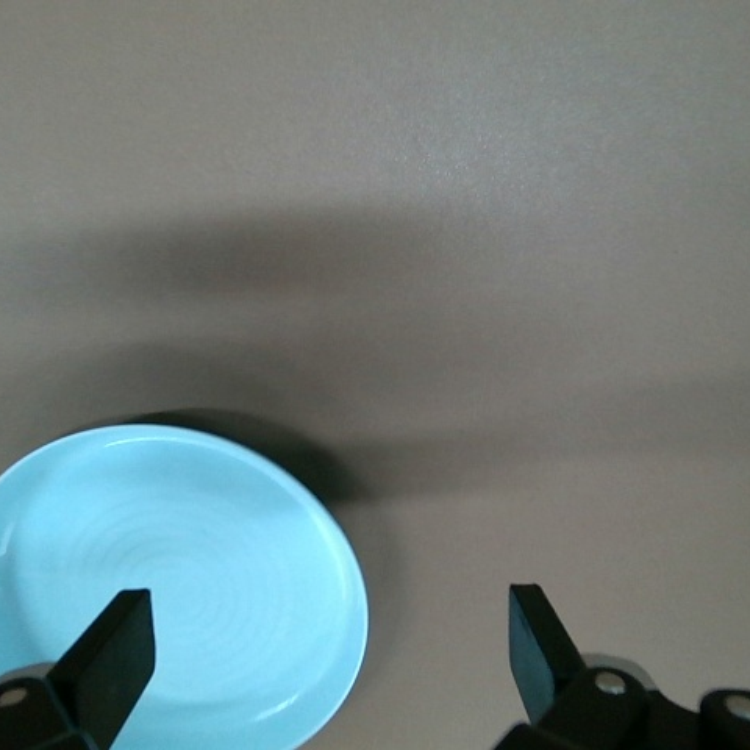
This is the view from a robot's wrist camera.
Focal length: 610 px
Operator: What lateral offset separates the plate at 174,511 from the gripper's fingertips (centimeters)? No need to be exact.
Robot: 8 to the left
